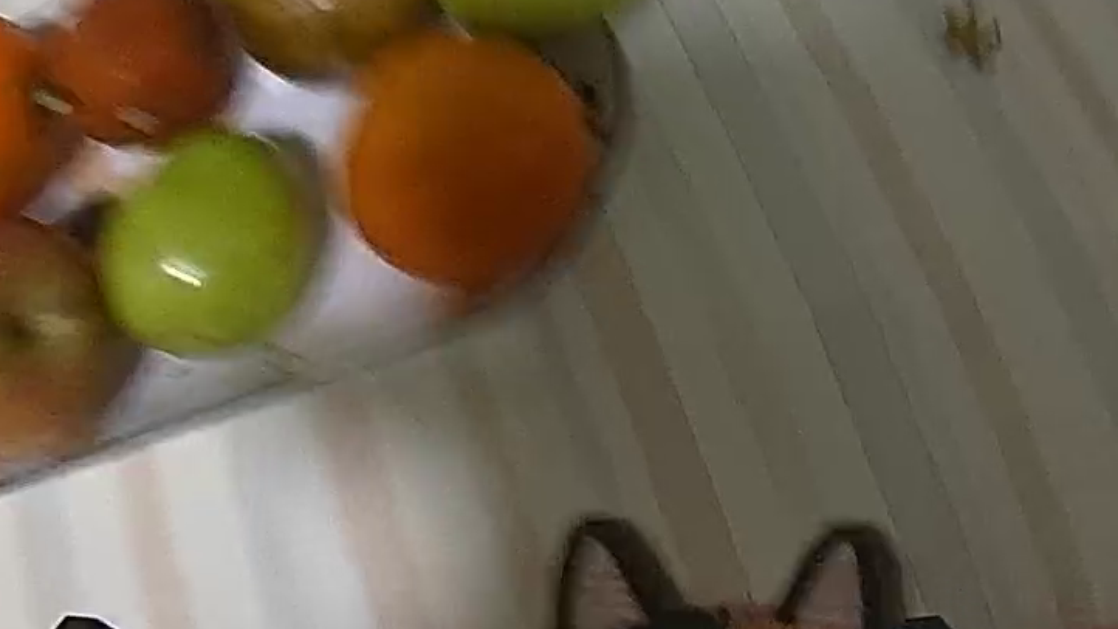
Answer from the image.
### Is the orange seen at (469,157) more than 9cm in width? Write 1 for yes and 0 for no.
0

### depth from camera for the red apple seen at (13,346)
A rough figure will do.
21cm

